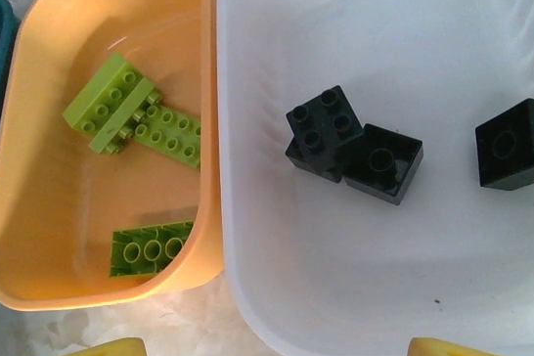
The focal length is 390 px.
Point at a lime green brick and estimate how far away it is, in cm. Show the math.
Pixel: (167, 130)
Endpoints: (164, 153), (182, 114)
Span in the image = √((182 - 164)² + (153 - 114)²) = 43 px
True span ≈ 3.1 cm
Depth = focal length · true span / span in the image = 390 · 3.1 / 43 = 28.1 cm
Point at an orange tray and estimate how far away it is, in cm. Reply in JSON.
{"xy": [61, 198], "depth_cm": 28.5}
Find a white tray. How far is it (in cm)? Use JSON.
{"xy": [340, 274], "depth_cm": 21.4}
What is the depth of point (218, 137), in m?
0.194
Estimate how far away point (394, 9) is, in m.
0.243
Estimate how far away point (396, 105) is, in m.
0.227
